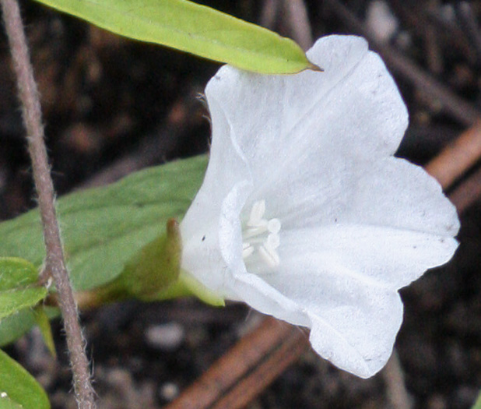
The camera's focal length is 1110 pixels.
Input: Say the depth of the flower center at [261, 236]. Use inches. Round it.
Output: 3in
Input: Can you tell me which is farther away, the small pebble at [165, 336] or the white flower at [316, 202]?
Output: the small pebble
